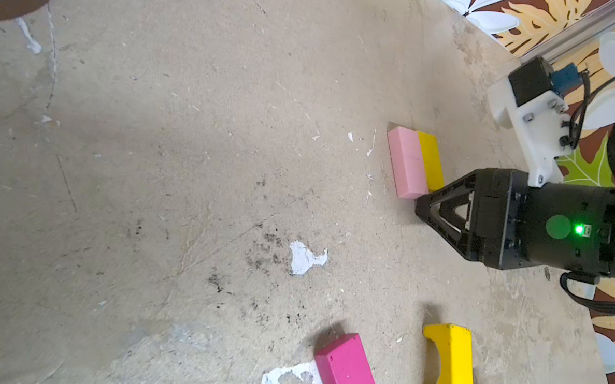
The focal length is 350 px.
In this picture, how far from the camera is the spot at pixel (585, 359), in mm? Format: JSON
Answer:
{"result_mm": 440}
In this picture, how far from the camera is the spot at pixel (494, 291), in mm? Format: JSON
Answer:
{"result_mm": 351}
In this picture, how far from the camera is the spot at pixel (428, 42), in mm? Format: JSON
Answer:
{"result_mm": 425}
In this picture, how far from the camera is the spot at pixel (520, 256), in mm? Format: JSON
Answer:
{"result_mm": 228}
